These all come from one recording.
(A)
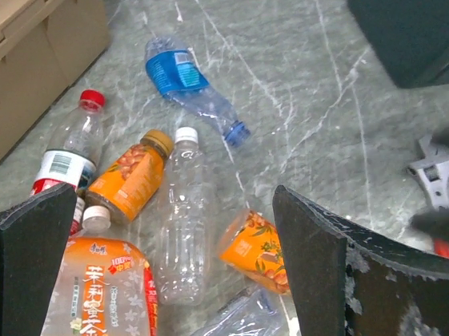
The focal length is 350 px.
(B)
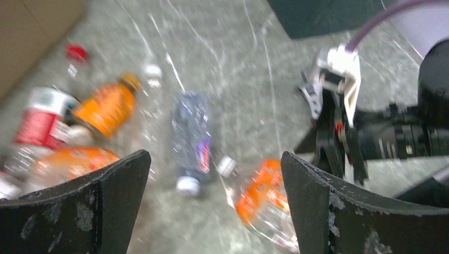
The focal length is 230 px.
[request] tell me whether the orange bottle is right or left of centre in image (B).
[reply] left
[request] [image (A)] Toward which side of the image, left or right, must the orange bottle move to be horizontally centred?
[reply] right
